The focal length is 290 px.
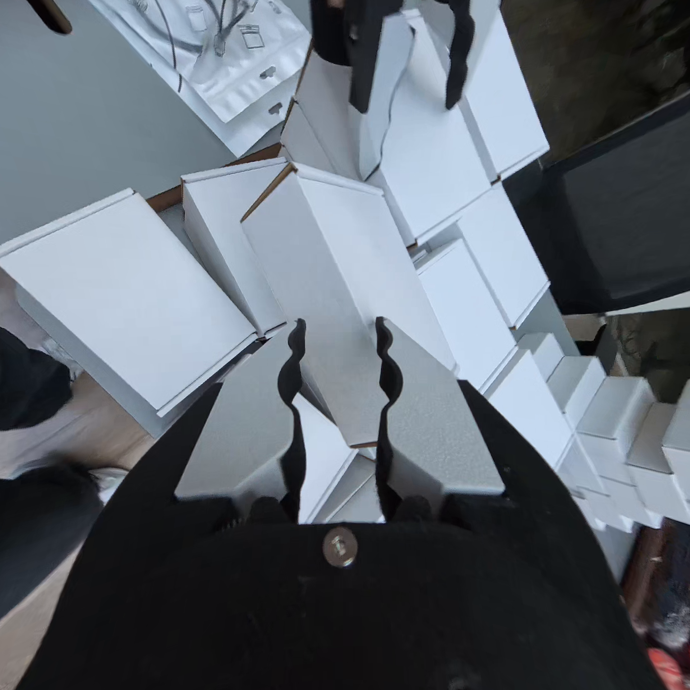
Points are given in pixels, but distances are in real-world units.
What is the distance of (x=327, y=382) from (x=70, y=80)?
1.247 feet

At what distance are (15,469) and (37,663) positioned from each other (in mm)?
1162

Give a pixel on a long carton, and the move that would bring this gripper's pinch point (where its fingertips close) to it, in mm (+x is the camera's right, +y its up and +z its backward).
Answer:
(328,261), offset (-7, 30, 3)

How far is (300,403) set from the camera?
0.953ft

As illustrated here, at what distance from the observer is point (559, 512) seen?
58mm

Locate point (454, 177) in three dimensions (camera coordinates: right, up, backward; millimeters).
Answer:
(94, 144, -249)

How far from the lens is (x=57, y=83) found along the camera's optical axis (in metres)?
0.27

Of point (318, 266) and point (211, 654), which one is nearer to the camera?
point (211, 654)

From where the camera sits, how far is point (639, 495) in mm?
479

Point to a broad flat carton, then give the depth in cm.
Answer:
(123,298), 22.8 cm

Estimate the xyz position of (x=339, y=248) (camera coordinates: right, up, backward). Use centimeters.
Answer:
(-0.3, 5.2, -15.4)

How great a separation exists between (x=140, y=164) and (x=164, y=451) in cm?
34.7

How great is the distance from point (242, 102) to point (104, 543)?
402 mm

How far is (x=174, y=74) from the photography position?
30.8 centimetres

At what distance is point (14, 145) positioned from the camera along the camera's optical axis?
0.25 metres

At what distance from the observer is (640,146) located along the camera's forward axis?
0.68 metres

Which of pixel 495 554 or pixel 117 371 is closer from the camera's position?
pixel 495 554

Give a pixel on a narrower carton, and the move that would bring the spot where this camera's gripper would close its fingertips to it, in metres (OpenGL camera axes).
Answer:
(224, 231), offset (-0.109, 0.090, -0.112)

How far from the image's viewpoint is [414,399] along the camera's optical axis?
8.6 centimetres

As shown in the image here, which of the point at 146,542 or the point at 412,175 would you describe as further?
the point at 412,175
